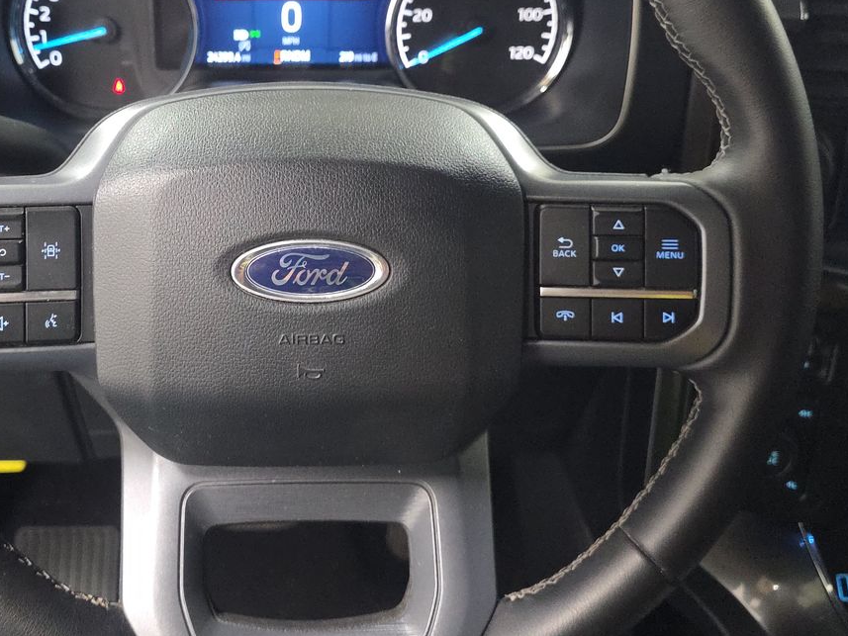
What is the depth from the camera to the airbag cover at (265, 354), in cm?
40.8
